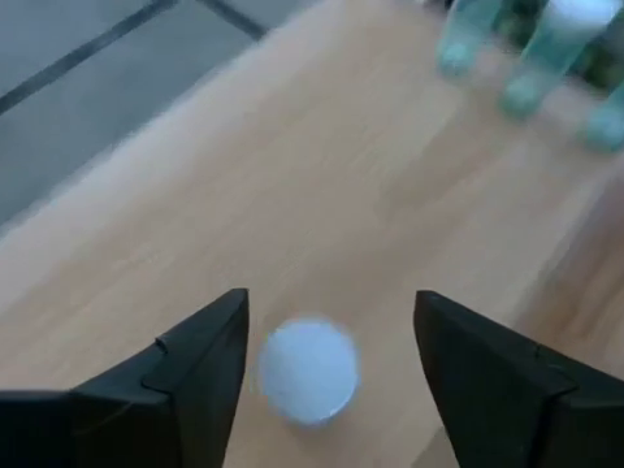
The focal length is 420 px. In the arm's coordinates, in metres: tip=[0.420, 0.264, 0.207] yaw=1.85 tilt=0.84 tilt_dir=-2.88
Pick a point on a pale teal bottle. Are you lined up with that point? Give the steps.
Pale teal bottle: pixel (554, 53)
Going straight down, the gripper lands at: (326, 360)
Error right in the image ≈ 0.109 m
Error up in the image ≈ 0.133 m
Image right, in the arm's axes = (cos(yaw), sin(yaw)) = (cos(1.85), sin(1.85)) = (-0.276, 0.961)
Image up, in the arm's axes = (-sin(yaw), cos(yaw)) = (-0.961, -0.276)
Move = error right × image right + error up × image up = 0.109 × (-0.276, 0.961) + 0.133 × (-0.961, -0.276) = (-0.158, 0.068) m
New position = tip + move = (0.420, 0.264) + (-0.158, 0.068) = (0.262, 0.332) m
Distance to move = √((-0.158)² + 0.068²) = 0.172 m
Lined up (within 0.02 m)? 0.172 ≥ 0.02, so no
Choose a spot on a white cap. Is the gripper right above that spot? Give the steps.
White cap: pixel (580, 20)
Going straight down, the gripper lands at: (326, 360)
Error right in the image ≈ 0.106 m
Error up in the image ≈ 0.128 m
Image right, in the arm's axes = (cos(yaw), sin(yaw)) = (cos(1.85), sin(1.85)) = (-0.276, 0.961)
Image up, in the arm's axes = (-sin(yaw), cos(yaw)) = (-0.961, -0.276)
Move = error right × image right + error up × image up = 0.106 × (-0.276, 0.961) + 0.128 × (-0.961, -0.276) = (-0.152, 0.067) m
New position = tip + move = (0.420, 0.264) + (-0.152, 0.067) = (0.268, 0.331) m
Distance to move = √((-0.152)² + 0.067²) = 0.166 m
Lined up (within 0.02 m)? 0.166 ≥ 0.02, so no
